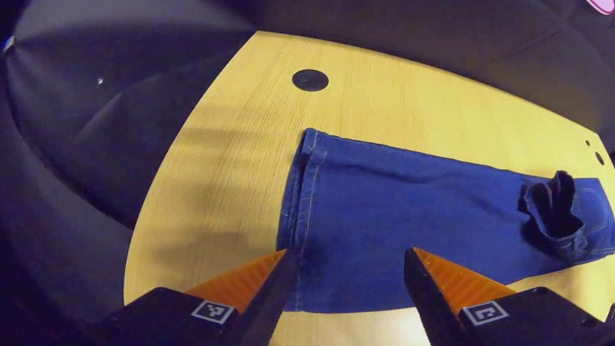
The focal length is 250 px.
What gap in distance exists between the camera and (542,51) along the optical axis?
0.22 metres

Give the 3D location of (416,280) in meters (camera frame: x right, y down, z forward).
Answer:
(0.055, 0.069, 0.115)

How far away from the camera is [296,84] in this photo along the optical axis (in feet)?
1.07

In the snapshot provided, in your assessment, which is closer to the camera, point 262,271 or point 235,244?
point 262,271

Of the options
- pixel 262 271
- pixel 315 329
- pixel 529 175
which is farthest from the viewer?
pixel 529 175

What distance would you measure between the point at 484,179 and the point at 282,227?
27.9 cm

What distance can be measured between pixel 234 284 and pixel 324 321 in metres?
0.15

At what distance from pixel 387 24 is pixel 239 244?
38.3 cm

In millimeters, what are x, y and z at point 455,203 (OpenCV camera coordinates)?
(182, 49, 268)

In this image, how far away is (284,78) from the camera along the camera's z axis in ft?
1.09

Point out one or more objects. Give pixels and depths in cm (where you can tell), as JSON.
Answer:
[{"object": "blue jeans", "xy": [400, 207], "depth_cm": 26.2}, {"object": "bunched cuff", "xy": [556, 211]}, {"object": "wooden table", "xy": [400, 99]}]

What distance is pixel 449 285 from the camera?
0.305ft

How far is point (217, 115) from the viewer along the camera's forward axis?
0.971ft

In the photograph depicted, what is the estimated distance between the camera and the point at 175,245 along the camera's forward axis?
0.22 meters

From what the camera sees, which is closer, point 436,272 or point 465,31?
point 436,272

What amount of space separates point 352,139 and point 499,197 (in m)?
0.23

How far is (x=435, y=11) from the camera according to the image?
0.778 feet

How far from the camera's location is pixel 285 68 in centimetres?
34.0
